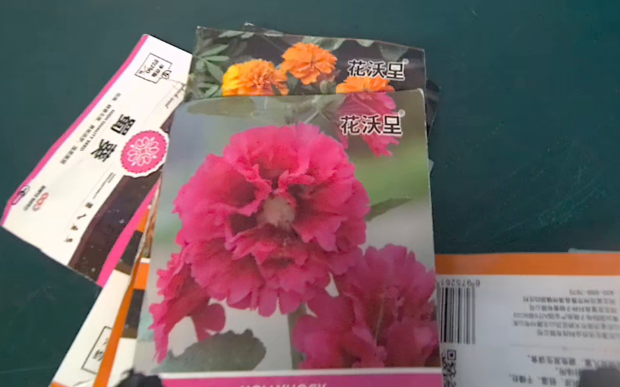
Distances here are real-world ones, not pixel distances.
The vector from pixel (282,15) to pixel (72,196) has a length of 15 centimeters.
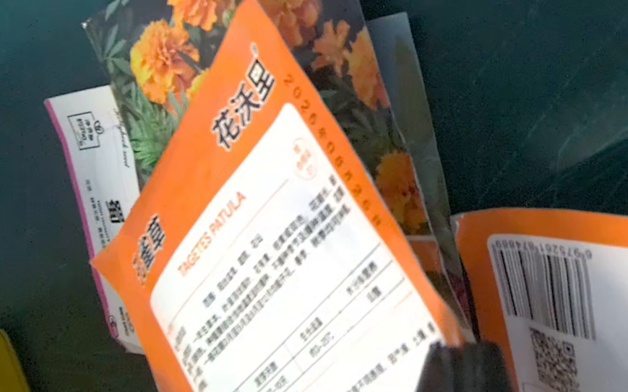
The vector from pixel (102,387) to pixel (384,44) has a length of 23 centimeters.
